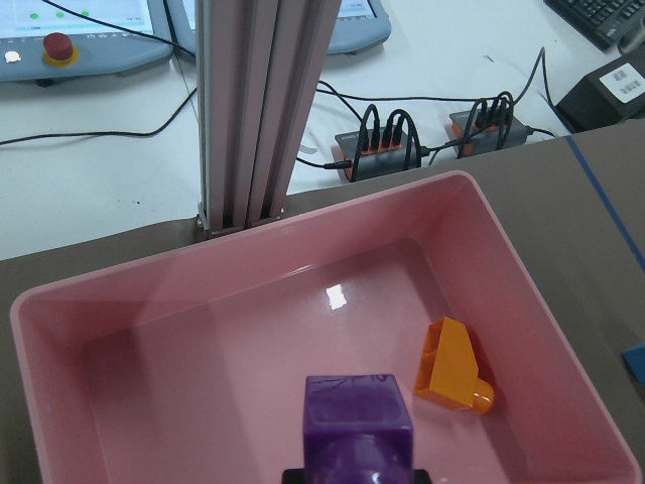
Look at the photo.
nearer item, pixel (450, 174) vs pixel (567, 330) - Pixel (450, 174).
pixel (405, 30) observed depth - 72.2 centimeters.
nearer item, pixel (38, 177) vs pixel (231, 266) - Pixel (231, 266).
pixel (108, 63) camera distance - 54.4 centimeters.
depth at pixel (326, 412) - 14.9 centimeters.
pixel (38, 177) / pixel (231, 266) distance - 30.5 centimeters.
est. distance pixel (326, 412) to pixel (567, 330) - 37.9 centimeters.
